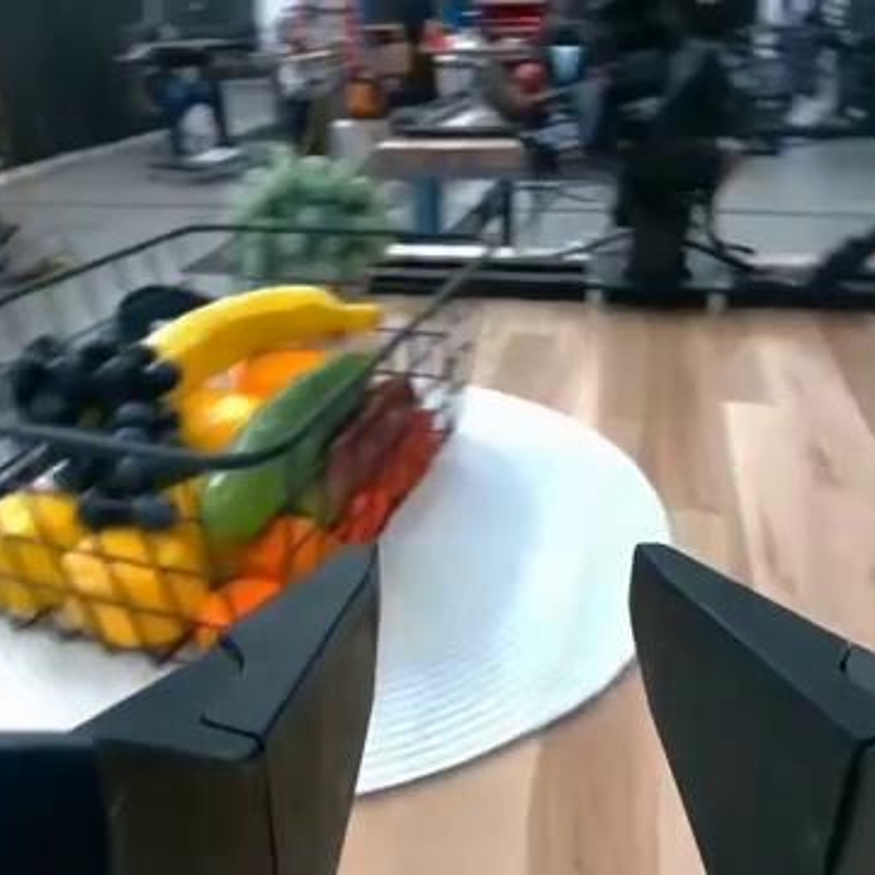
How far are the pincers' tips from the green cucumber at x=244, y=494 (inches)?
about 10.4 inches
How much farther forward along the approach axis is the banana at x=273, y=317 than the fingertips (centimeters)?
about 39.0 centimeters
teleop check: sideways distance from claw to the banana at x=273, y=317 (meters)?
0.120 meters to the left
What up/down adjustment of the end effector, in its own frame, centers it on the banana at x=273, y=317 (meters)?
0.037 meters down
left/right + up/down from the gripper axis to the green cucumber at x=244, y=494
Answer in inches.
4.0 inches to the left, then 3.4 inches down
